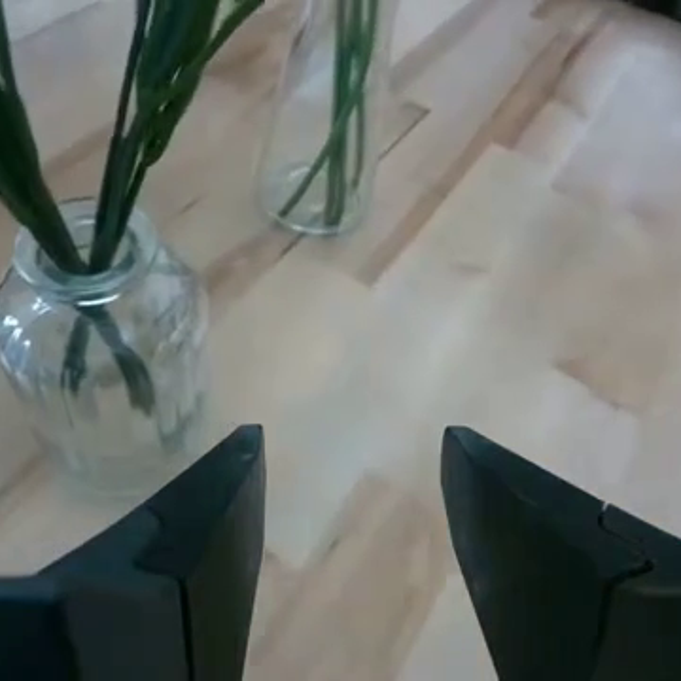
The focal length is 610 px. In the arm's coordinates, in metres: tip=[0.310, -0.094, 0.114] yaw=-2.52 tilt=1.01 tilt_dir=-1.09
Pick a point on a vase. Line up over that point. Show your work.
Vase: at (95, 333)
Going straight down, the gripper lands at: (257, 610)
Gap right in the image ≈ -0.056 m
Gap up in the image ≈ 0.045 m
Image right, in the arm's axes = (cos(yaw), sin(yaw)) = (cos(-2.52), sin(-2.52)) = (-0.813, -0.582)
Image up, in the arm's axes = (-sin(yaw), cos(yaw)) = (0.582, -0.813)
Move = gap right × image right + gap up × image up = -0.056 × (-0.813, -0.582) + 0.045 × (0.582, -0.813) = (0.072, -0.004) m
New position = tip + move = (0.310, -0.094) + (0.072, -0.004) = (0.382, -0.098) m
Length of the move = √(0.072² + (-0.004)²) = 0.072 m
Lined up already (within 0.02 m)? 0.072 ≥ 0.02, so no
